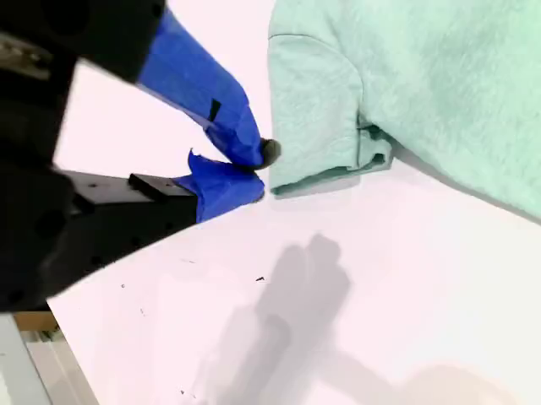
Checking: how far is the counter at (380, 278) from the spot at pixel (336, 144)? -> 6.6 centimeters
So how far away from us is the counter at (380, 278) in this picture? -> 15.2 centimeters
Distance of the spot at pixel (418, 132) from the lens? -> 14.3 centimeters
The spot at pixel (402, 240) and the spot at pixel (224, 344): distance? -> 11.1 centimeters
how far the spot at pixel (243, 335) from the spot at pixel (103, 300) -> 12.2 centimeters
camera to the spot at pixel (243, 335) distance pls -> 18.0 centimeters
Check: the spot at pixel (224, 344) nearer than 50 centimeters to camera? Reply YES or NO. -> YES
Determine the distance from the spot at pixel (418, 132) to the spot at pixel (73, 328). -> 27.2 centimeters
